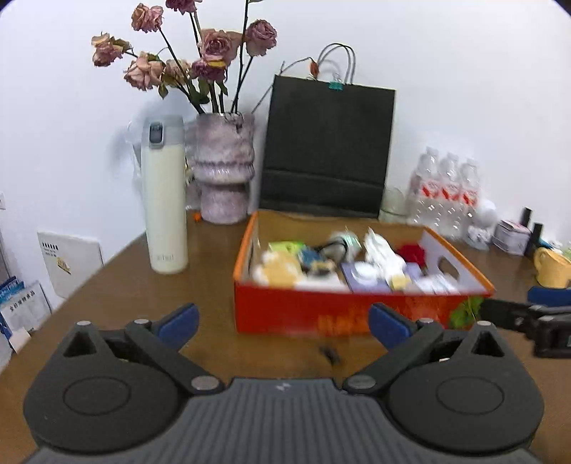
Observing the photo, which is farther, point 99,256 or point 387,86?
point 99,256

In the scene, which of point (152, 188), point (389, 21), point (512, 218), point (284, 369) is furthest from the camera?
point (512, 218)

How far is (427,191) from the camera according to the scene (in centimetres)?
56.3

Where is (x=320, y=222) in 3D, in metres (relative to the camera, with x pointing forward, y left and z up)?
(0.463, -0.063, 0.031)

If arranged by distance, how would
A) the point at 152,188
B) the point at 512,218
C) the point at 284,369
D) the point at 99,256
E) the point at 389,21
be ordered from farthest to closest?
1. the point at 99,256
2. the point at 512,218
3. the point at 389,21
4. the point at 152,188
5. the point at 284,369

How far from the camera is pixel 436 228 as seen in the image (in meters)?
0.627

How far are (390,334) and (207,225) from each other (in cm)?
51.6

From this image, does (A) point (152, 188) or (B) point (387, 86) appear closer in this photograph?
(A) point (152, 188)

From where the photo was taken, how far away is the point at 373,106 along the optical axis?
45.7 centimetres

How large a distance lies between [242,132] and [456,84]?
0.558 metres

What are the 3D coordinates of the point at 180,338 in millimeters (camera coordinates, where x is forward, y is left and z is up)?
(116, 50, -48)

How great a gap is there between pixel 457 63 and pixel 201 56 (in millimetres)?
615

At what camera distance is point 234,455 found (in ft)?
0.119

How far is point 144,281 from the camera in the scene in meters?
0.355

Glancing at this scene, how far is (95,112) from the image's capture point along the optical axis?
585 mm

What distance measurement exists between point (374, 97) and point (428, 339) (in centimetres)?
50.4

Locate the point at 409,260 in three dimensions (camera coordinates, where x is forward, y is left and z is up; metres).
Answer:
(0.440, -0.225, -0.037)

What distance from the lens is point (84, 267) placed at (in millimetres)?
808

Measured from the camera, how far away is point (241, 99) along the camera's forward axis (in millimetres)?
562

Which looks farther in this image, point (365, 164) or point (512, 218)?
point (512, 218)

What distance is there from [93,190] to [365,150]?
2.627ft

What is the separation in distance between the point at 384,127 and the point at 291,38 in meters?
0.309

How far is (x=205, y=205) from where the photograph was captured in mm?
574
